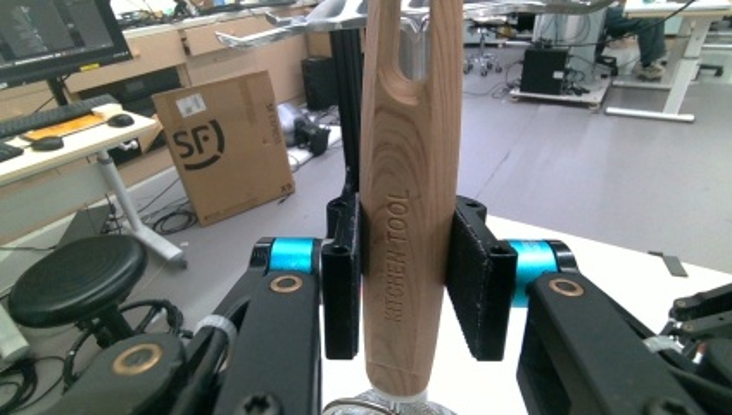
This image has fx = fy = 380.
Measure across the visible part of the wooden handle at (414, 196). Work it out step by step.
Real span ≈ 2.3 cm
Opposite edges: (360, 195), (454, 198)
Span in the image = sqrt((454 - 360)^2 + (198 - 195)^2) = 94 px
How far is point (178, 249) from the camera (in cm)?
161.6
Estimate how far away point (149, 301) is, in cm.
127.5
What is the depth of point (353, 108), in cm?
137.1
